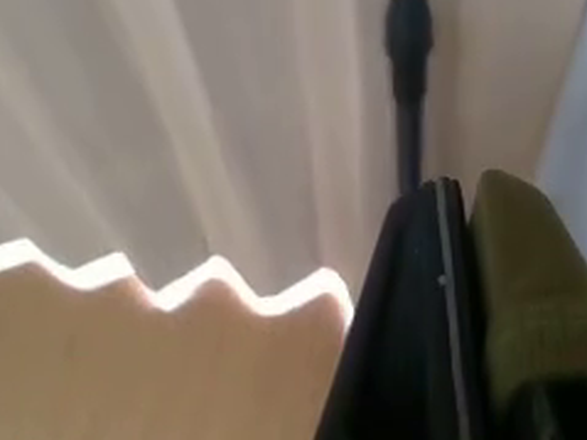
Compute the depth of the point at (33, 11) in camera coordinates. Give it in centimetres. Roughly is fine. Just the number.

82

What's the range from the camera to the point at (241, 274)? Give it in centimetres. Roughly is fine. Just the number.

129

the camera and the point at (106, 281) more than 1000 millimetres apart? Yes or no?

yes

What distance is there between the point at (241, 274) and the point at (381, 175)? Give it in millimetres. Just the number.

421

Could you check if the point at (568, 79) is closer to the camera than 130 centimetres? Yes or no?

yes

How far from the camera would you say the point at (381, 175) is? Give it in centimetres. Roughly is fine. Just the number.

93

